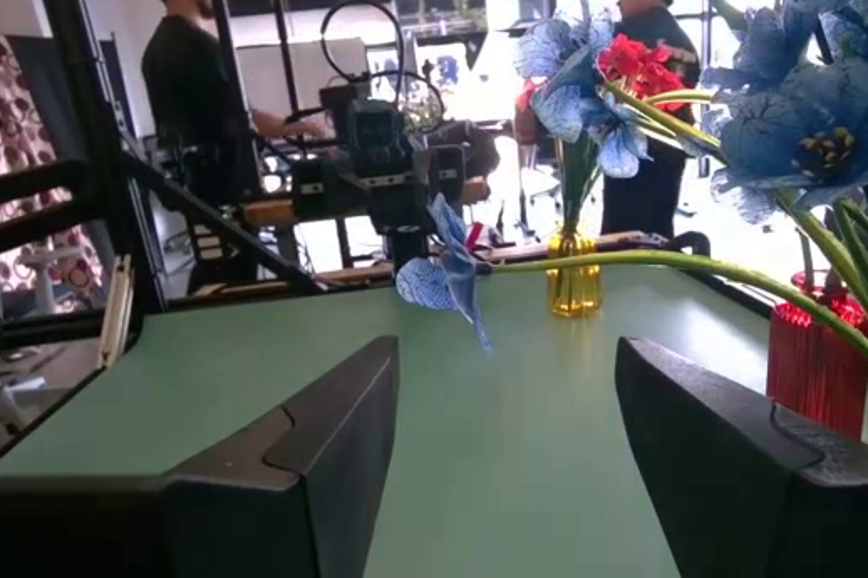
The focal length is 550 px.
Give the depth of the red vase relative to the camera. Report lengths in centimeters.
~31.3 centimeters
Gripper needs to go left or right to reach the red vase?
right
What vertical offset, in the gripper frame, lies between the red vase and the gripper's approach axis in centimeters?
down by 10.7 centimeters
